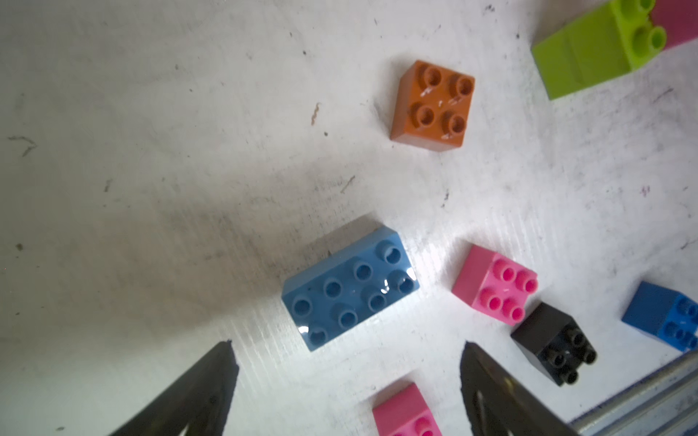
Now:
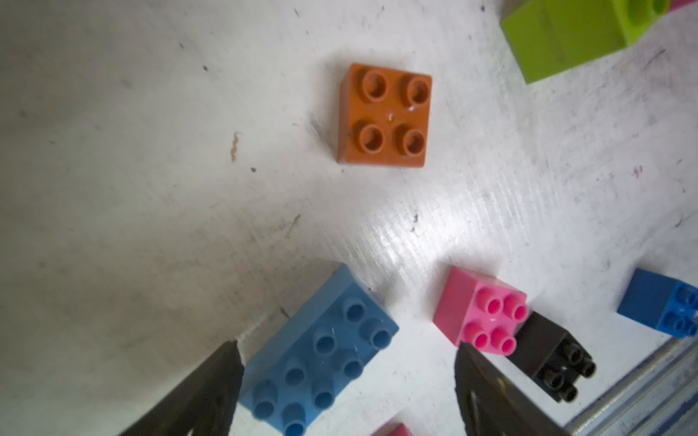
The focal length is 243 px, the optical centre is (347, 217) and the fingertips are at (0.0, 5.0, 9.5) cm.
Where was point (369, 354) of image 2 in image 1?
[394, 297]
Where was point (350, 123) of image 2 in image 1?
[409, 104]
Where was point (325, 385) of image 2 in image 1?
[352, 308]
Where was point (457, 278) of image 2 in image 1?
[476, 253]
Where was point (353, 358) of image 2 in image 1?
[380, 294]
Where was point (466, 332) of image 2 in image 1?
[482, 295]
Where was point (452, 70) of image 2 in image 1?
[488, 80]
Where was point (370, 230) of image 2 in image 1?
[408, 199]
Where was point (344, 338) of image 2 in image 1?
[377, 275]
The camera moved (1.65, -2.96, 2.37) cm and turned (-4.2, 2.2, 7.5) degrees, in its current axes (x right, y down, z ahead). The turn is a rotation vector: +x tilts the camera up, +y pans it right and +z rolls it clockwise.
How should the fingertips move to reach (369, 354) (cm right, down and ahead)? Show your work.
Same point in image 1: (394, 297)
Lens distortion: small
With the camera's turn undone = (394, 297) rotated by (4.2, -2.2, -7.5) degrees = (392, 271)
Parallax in y = 271 − 354 = -83 px
Pixels from centre = 271 − 217 = 54 px
Depth = (focal length × move down − pixels from centre × move ahead) ÷ parallax = (243 × (-2.96) − 54 × 2.37) ÷ (-83) = (-719.28 − 127.98) ÷ (-83) = -847.26 ÷ (-83) = 10.2 cm
Right of the camera ≈ 0.9 cm
Down from the camera ≈ 5.4 cm
From the fingertips = (right, down, depth) − fingertips = (0.9, 5.4, 10.2) − (0.0, 5.0, 9.5) = (0.9, 0.4, 0.7) cm
Between the fingers? yes
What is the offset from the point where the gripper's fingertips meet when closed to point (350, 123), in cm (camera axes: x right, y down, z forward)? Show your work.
Same point in image 1: (409, 104)
Lens distortion: small
With the camera's turn undone = (409, 104) rotated by (4.2, -2.2, -7.5) degrees = (385, 76)
Parallax in y = 76 − 123 = -47 px
Pixels from centre = 76 − 217 = -141 px
Depth = (focal length × move down − pixels from centre × move ahead) ÷ parallax = (243 × (-2.96) − (-141) × 2.37) ÷ (-47) = (-719.28 − (-334.17)) ÷ (-47) = -385.11 ÷ (-47) = 8.2 cm
Right of the camera ≈ 0.1 cm
Down from the camera ≈ -3.0 cm
From the fingertips = (right, down, depth) − fingertips = (0.1, -3.0, 8.2) − (0.0, 5.0, 9.5) = (0.1, -8.0, -1.3) cm
Between the fingers? no
